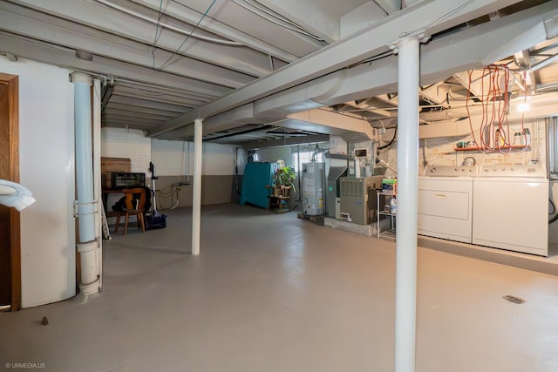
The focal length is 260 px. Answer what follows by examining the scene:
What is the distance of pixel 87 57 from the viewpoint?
7.80 ft

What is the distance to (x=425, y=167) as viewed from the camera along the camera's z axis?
4785 mm

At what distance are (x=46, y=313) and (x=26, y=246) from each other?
0.62 m

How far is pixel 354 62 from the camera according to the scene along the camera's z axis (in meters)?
1.96

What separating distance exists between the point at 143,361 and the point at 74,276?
1.44m

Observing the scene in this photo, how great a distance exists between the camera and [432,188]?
4176 millimetres

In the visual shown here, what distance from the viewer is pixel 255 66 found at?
2.53 metres

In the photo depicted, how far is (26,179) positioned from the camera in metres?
2.29

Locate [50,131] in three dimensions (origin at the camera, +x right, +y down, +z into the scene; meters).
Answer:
(-2.13, -0.50, 2.38)

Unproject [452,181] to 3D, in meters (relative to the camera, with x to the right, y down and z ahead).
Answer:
(2.69, -0.07, 3.96)

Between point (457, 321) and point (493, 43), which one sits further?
point (457, 321)

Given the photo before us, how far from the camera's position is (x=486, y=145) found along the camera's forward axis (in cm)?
435

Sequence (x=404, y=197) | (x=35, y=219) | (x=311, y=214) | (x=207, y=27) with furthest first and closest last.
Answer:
1. (x=311, y=214)
2. (x=35, y=219)
3. (x=207, y=27)
4. (x=404, y=197)

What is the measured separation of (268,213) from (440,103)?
4.89 metres

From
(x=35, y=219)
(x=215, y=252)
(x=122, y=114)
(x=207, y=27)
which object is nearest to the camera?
(x=207, y=27)

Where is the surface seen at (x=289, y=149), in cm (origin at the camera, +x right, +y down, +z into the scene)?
(37, -123, 862)

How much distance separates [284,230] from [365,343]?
11.5ft

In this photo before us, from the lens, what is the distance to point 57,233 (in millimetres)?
2438

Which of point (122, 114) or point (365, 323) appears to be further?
point (122, 114)

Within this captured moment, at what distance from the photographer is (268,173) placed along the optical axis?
7.96m

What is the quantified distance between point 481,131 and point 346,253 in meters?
2.69

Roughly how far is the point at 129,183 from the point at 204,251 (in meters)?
2.84
